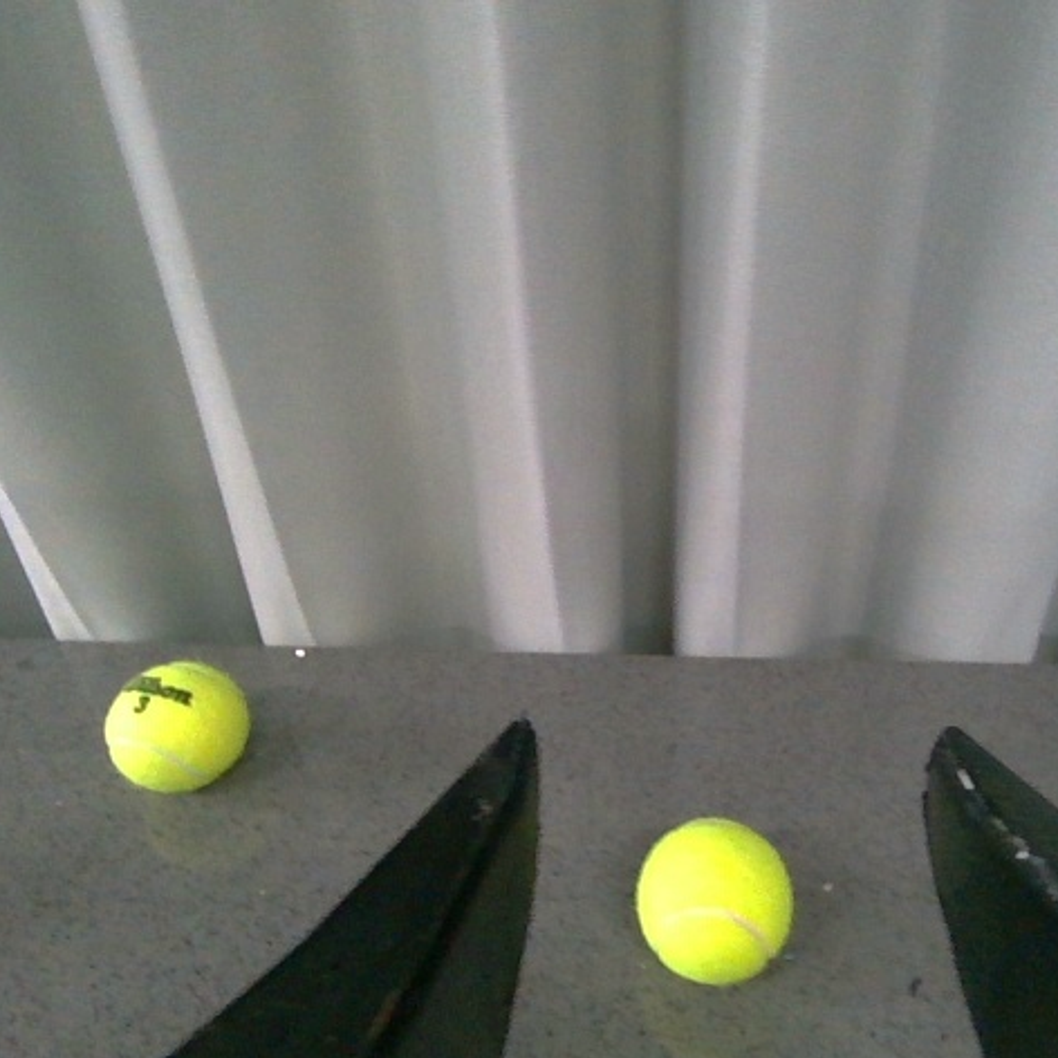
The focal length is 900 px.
> Ignore everything else; how wide is the yellow ball at 711,899?
Options: 18 millimetres | 35 millimetres | 130 millimetres | 67 millimetres
67 millimetres
> How far away does the yellow ball at 711,899 sit from the point where this was shot?
Options: 203 millimetres | 360 millimetres
360 millimetres
